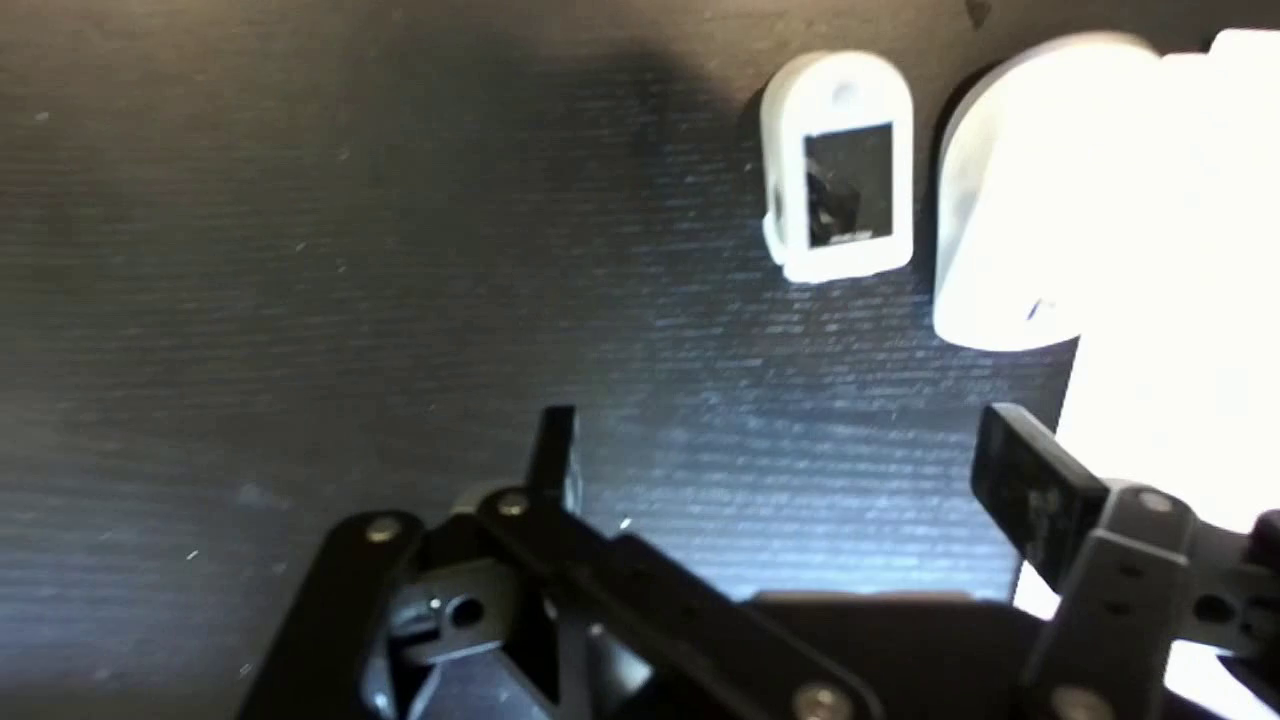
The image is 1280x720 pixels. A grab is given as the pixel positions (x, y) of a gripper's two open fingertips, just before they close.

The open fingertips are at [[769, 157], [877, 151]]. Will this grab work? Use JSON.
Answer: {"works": false, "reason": "too_narrow"}

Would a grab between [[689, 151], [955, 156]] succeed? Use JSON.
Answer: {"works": true}

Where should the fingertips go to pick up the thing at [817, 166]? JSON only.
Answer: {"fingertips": [[728, 176], [924, 145]]}

